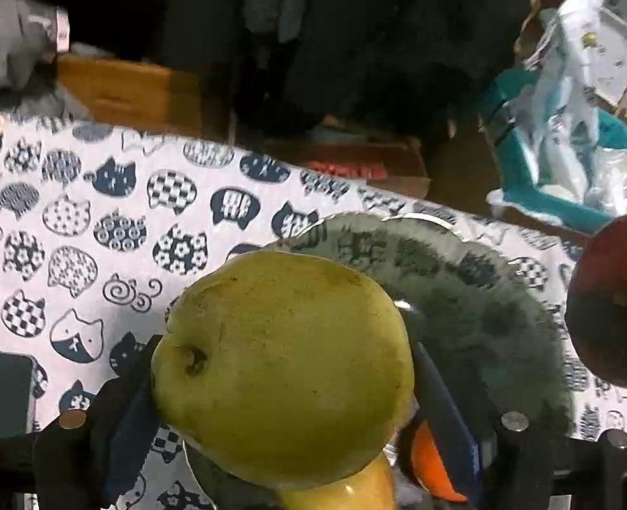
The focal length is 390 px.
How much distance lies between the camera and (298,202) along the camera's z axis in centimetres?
30.2

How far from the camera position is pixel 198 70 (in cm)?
57.8

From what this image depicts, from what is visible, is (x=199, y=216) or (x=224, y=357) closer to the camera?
(x=224, y=357)

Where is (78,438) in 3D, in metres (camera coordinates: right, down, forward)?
(-0.048, 0.039, 0.065)

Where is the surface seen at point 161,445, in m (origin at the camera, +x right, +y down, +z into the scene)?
(-0.095, 0.122, 0.214)

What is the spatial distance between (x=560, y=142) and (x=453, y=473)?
530 millimetres

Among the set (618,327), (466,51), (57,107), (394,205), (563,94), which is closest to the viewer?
(618,327)

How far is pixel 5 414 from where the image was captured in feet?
0.600

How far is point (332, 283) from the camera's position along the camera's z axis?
3.76 inches

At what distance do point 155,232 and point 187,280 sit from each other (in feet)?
0.154

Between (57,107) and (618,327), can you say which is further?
(57,107)

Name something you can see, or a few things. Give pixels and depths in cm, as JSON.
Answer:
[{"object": "orange", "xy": [428, 465], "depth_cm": 19.0}, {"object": "yellow fruit", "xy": [346, 506], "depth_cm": 16.8}, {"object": "tablecloth", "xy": [71, 254], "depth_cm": 25.5}, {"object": "dark green plate", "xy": [486, 318], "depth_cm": 28.8}, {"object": "large green pear", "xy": [285, 369], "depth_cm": 8.1}]

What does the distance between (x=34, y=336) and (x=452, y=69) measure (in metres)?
0.559

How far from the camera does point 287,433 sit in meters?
0.079

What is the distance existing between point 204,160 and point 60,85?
0.588 m

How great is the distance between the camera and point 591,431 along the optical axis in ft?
0.796

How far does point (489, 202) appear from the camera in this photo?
0.458 metres

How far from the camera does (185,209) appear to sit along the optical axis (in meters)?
0.289
